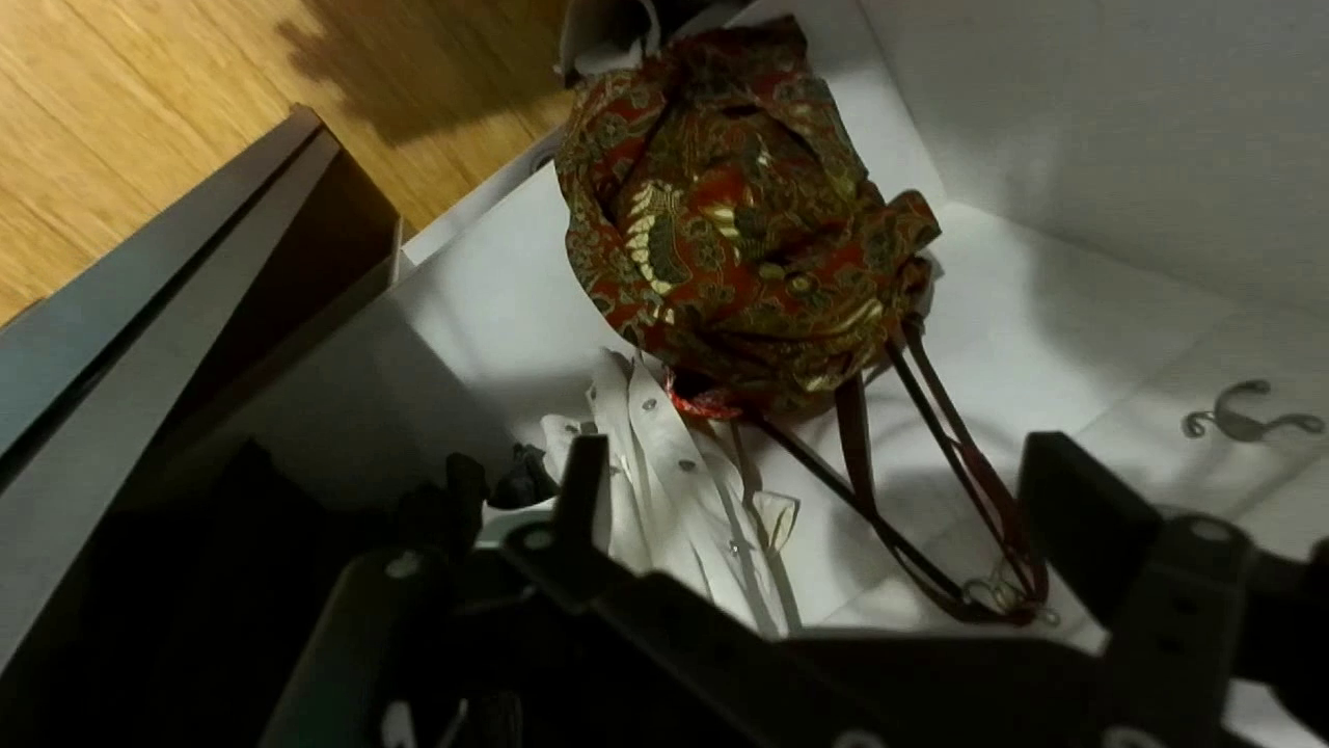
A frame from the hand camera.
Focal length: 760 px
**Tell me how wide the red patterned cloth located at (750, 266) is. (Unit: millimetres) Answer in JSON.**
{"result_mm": 318}

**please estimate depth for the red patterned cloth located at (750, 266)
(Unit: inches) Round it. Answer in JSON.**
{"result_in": 28}

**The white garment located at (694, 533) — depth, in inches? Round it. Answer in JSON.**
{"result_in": 26}

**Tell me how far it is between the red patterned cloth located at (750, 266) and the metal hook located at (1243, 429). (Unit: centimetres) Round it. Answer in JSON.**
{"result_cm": 42}

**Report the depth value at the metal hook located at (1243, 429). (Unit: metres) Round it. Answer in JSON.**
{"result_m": 0.61}

